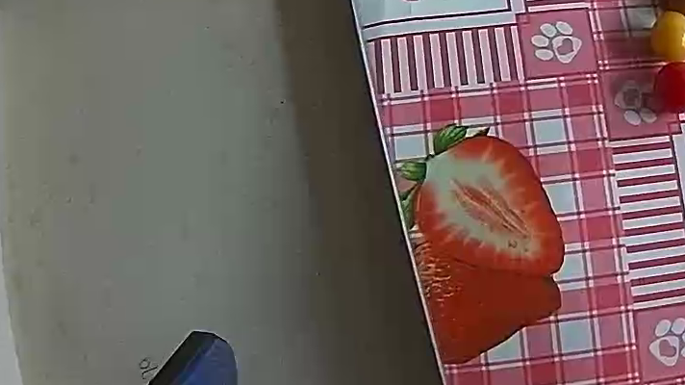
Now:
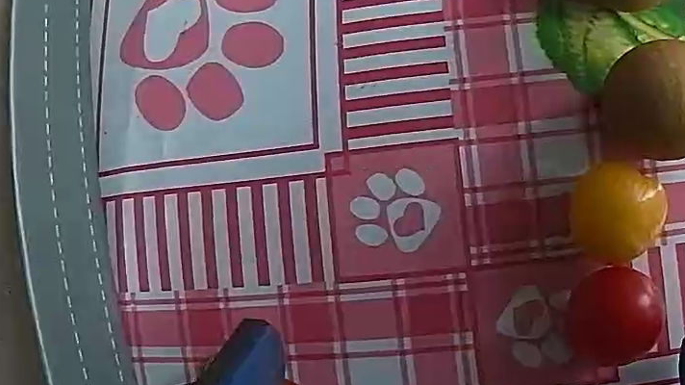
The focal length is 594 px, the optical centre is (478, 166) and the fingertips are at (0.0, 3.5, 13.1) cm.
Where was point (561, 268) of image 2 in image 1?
[648, 71]
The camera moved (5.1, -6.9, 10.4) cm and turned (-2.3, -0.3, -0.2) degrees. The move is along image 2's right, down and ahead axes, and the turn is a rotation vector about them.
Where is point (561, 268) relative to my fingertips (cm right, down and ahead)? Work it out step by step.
Match in image 1: (648, 71)
Lens distortion: small
Corrected for the turn = (648, 71) rotated by (2.3, 0.3, 0.2) degrees = (653, 47)
Parallax in y = 47 - 268 = -221 px
Pixels from centre = 47 - 166 = -119 px
Depth = (focal length * move down - pixels from centre * move ahead) / parallax = (594 * (-6.9) - (-119) * 10.4) / (-221) = (-4098.6 - (-1237.6)) / (-221) = -2861 / (-221) = 12.9 cm
Right of the camera = (x - centre x) * depth / focal length = (561 - 478) * 12.9 / 594 = 1.8 cm
Down from the camera = (y - centre y) * depth / focal length = (268 - 166) * 12.9 / 594 = 2.2 cm
From the fingertips = (right, down, depth) - fingertips = (1.8, 2.2, 12.9) - (0.0, 3.5, 13.1) = (1.8, -1.3, -0.2) cm
Would closing now pinch that exact spot? maybe
